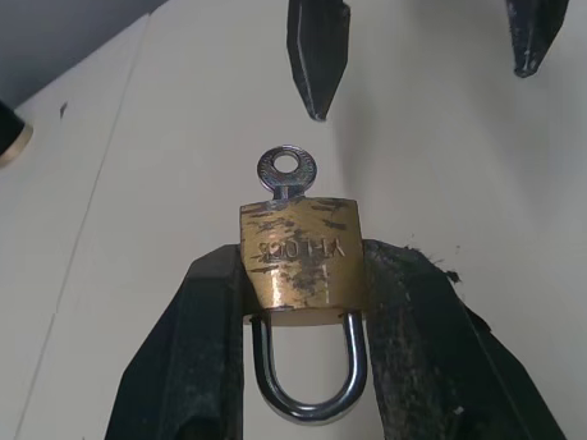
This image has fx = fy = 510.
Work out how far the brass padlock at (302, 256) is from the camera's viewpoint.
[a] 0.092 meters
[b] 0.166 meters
a
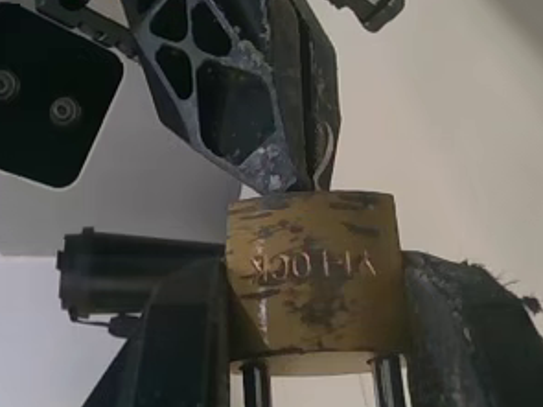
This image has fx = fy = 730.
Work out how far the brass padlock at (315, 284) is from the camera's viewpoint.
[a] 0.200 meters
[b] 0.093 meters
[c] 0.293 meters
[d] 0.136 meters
b
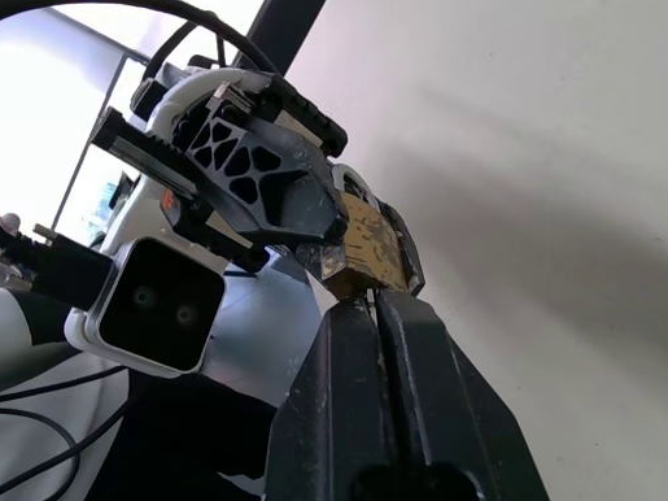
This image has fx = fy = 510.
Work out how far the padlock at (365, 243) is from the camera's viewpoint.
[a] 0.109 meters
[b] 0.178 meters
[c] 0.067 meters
a
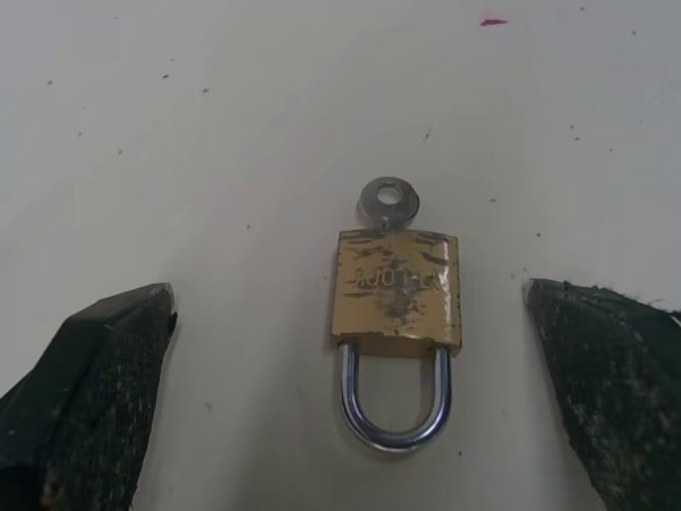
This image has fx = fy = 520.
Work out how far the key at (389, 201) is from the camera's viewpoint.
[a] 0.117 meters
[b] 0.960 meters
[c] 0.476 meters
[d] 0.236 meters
a
